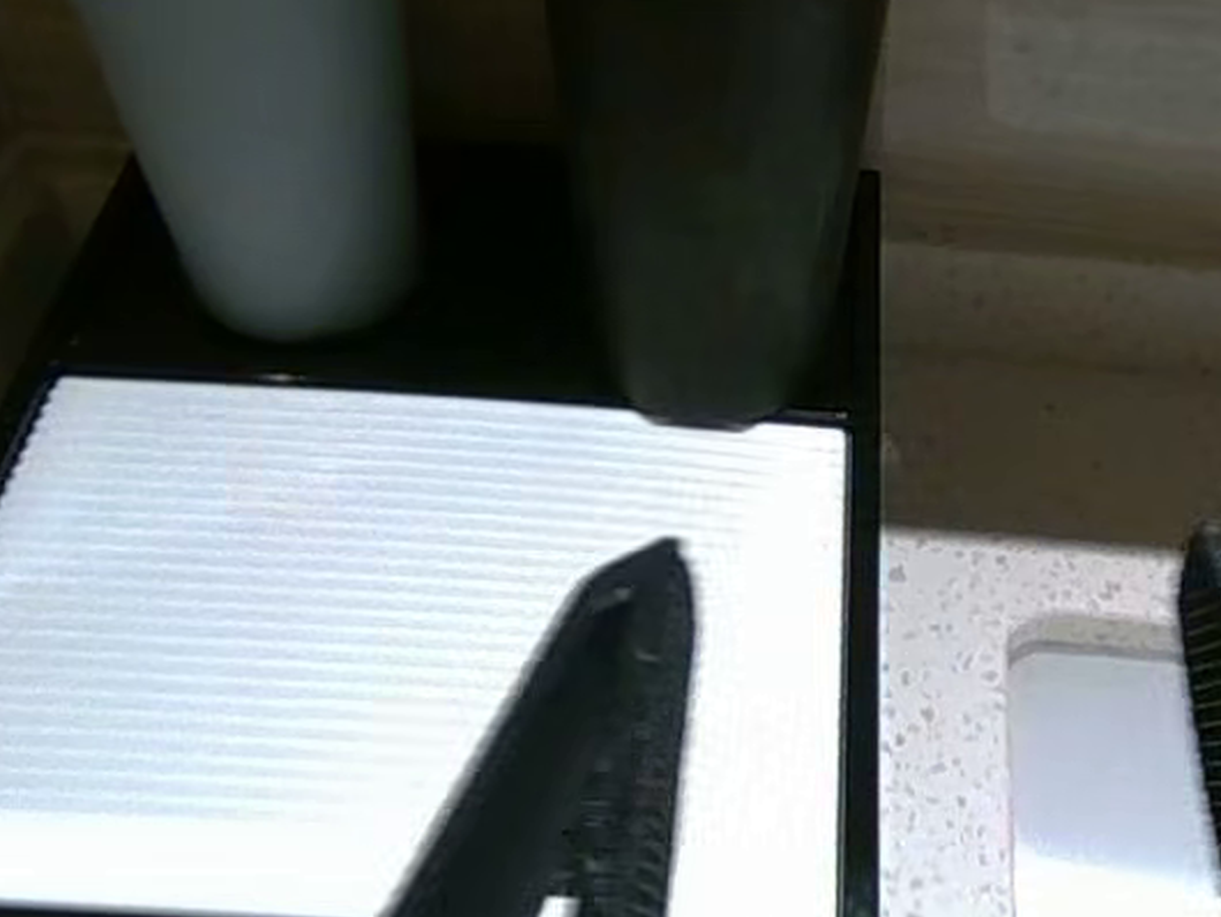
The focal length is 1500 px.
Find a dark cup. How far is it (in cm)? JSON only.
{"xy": [713, 116], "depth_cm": 31.0}
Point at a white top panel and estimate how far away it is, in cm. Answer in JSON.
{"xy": [332, 669], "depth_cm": 32.5}
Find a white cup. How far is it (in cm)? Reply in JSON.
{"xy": [240, 70], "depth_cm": 31.9}
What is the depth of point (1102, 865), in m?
0.515
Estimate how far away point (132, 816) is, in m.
0.299
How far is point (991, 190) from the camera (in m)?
0.474
